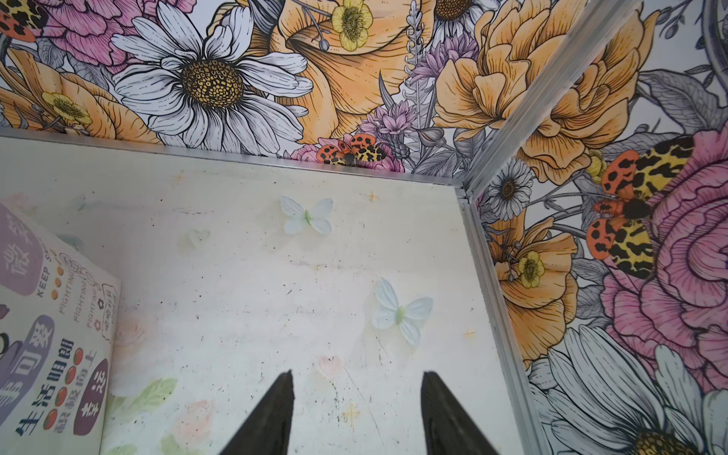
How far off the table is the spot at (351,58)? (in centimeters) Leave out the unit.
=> 20.0
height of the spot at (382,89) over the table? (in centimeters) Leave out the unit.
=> 16.1
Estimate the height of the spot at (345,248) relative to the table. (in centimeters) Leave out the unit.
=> 0.0
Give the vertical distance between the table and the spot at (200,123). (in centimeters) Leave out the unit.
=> 4.5
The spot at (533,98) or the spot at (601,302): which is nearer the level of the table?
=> spot at (601,302)
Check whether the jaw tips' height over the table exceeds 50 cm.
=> No.
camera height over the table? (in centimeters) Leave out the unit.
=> 41.1
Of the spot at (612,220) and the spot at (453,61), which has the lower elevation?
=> spot at (612,220)
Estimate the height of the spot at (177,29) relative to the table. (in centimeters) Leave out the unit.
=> 19.6
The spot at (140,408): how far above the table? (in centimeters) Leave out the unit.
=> 0.0
